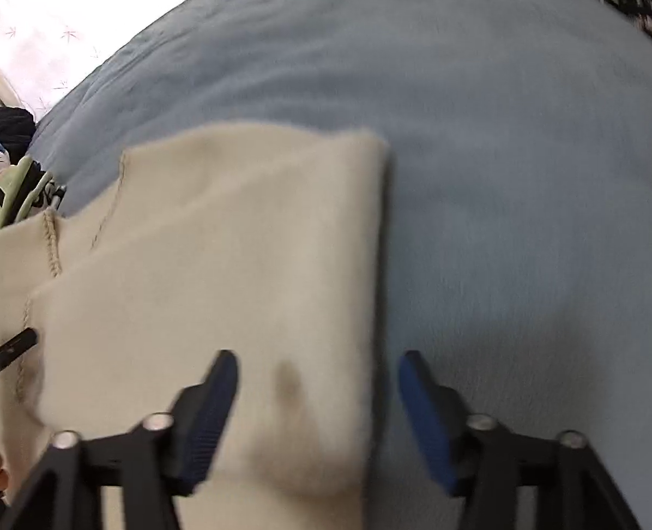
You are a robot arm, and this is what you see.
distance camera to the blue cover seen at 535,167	15.7 cm
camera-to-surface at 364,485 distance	12.4 cm
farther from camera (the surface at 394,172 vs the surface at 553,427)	the surface at 394,172
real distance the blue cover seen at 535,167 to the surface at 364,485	18.7 cm
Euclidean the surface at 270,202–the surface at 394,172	7.7 cm
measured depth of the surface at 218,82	33.7 cm
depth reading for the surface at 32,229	31.5 cm
